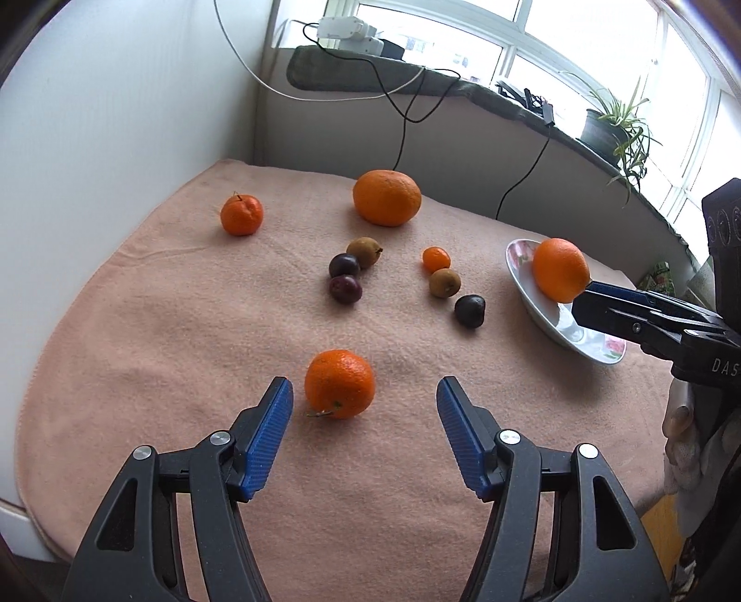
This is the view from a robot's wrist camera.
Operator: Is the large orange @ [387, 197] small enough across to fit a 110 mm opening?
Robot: Yes.
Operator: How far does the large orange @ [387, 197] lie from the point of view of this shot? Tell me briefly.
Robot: The camera sees the large orange @ [387, 197] at a depth of 267 mm.
